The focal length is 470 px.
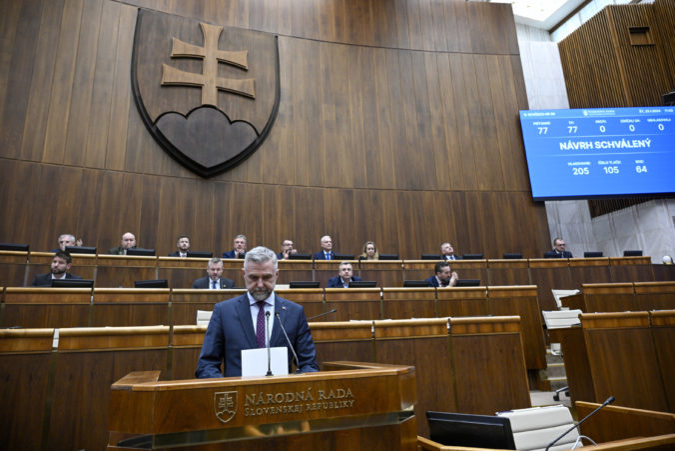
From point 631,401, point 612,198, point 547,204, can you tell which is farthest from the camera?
point 547,204

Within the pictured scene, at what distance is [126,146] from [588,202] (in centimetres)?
874

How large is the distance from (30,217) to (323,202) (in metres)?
4.03

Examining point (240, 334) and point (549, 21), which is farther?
point (549, 21)

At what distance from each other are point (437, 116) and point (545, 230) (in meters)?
2.79

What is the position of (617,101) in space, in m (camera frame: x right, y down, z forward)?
(5.37, -2.37, 9.01)

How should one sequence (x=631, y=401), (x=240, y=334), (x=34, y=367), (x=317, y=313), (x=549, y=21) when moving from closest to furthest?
(x=240, y=334) → (x=34, y=367) → (x=631, y=401) → (x=317, y=313) → (x=549, y=21)

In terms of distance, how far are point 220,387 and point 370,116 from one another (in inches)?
289

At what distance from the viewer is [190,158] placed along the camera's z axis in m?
6.77

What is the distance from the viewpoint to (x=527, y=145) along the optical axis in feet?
27.3

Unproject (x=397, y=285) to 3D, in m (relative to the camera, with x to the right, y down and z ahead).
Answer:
(0.77, 0.77, 6.00)

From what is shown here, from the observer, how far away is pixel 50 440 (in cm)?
229

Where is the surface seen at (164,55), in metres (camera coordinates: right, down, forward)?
(-2.57, -2.52, 6.98)

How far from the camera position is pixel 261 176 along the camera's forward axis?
7.36 m

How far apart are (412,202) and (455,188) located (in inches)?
33.7

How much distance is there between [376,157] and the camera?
8031 millimetres

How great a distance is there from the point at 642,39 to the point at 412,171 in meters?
5.56

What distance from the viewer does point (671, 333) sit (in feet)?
10.8

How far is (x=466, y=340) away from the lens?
3.16 metres

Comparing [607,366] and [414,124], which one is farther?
[414,124]

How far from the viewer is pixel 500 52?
9125mm

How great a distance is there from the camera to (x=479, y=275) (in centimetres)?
624
